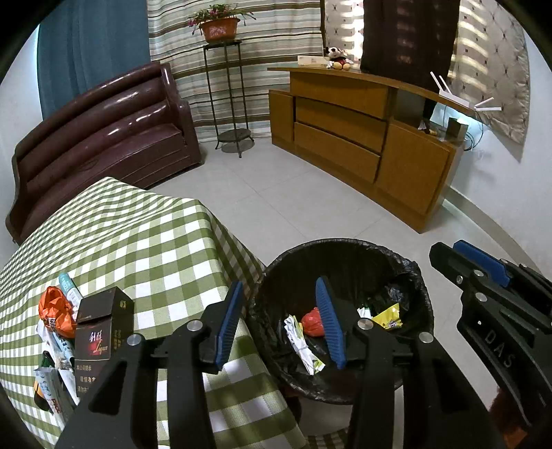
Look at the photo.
Q: depth of pixel 237,74
Report lengths in meters.
A: 1.37 m
Q: depth of pixel 242,146
Report lengths in meters.
A: 1.66 m
Q: depth of pixel 109,142
Report lengths in meters.
A: 1.24 m
Q: depth of pixel 257,167
Report lengths in meters.
A: 1.46 m
Q: depth of pixel 239,219
Report lengths in meters.
A: 1.10 m
Q: depth of pixel 221,361
Report lengths in meters.
A: 0.06 m
Q: camera to pixel 209,158 distance pls
Report lengths in meters.
A: 1.64 m
